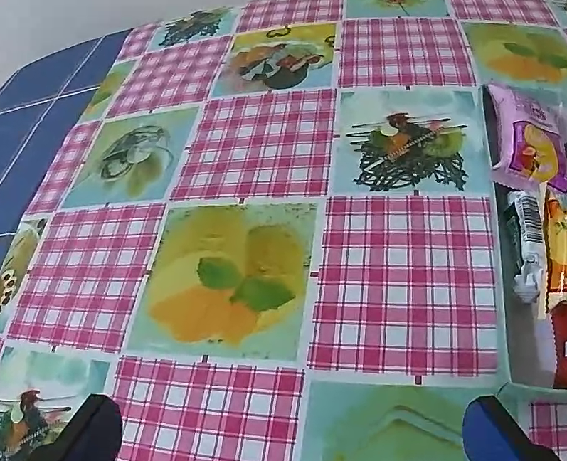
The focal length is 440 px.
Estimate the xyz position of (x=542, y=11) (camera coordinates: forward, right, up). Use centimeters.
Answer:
(39.5, 29.3, 26.3)

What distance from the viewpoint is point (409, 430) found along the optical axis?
0.197 metres

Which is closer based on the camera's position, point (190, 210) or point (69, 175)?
point (190, 210)

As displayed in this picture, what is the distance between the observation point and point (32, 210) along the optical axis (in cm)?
37.6

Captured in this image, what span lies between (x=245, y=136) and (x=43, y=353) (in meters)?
0.234

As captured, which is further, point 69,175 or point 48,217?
point 69,175

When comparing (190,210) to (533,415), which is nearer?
(533,415)

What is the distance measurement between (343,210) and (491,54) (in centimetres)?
23.1

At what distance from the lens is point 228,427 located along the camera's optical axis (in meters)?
0.217

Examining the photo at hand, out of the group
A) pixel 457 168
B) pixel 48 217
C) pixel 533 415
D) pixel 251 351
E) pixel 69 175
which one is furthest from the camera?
pixel 69 175

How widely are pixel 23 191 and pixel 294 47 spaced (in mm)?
318

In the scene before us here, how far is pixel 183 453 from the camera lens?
8.37 inches

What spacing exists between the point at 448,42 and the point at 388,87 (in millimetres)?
95

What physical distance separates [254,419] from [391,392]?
75mm

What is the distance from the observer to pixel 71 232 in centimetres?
34.2

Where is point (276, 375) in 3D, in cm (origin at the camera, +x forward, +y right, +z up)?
(23.1, -0.4, -7.9)

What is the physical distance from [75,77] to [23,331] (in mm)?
384

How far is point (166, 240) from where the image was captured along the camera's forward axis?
0.310 metres

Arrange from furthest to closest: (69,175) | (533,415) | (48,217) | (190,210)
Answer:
(69,175) > (48,217) > (190,210) > (533,415)

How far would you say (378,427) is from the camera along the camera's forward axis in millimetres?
202

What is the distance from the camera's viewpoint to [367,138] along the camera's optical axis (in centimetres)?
32.8

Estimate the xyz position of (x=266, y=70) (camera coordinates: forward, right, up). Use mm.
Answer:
(406, -17, 156)

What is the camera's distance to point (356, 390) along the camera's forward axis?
217 millimetres
